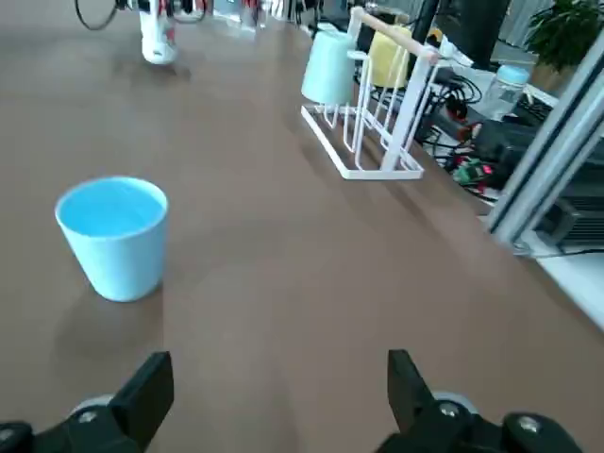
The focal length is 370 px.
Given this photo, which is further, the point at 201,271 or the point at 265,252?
the point at 265,252

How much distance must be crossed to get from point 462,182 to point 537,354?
311 millimetres

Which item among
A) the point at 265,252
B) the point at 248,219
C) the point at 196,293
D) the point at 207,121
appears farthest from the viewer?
the point at 207,121

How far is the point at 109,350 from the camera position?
279mm

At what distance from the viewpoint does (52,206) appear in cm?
38.4

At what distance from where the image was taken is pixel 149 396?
0.392 ft

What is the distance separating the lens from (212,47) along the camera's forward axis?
0.872 metres

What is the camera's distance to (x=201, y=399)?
0.263m

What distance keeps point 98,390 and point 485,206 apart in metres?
0.517

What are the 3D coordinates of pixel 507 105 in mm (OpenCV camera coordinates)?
(434, -262, 771)

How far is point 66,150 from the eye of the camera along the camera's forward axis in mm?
462

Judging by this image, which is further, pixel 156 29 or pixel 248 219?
pixel 156 29

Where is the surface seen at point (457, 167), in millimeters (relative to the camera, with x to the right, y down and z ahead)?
(259, -102, 614)

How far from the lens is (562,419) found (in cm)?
29.9

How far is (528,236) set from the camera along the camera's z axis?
49.0 centimetres

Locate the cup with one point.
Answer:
(114,237)

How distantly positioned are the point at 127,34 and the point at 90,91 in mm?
338

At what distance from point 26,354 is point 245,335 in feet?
0.525
